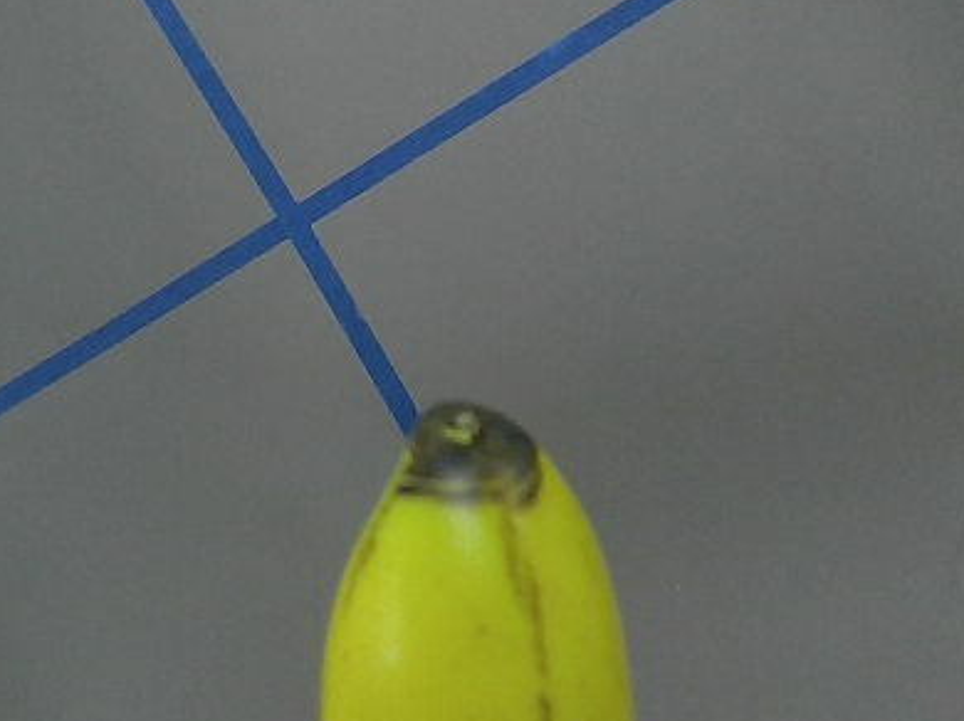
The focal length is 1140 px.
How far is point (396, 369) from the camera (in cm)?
45.5
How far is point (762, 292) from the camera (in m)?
0.430
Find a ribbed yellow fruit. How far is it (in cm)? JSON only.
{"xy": [473, 667], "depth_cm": 12.5}
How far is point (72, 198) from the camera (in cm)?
47.9
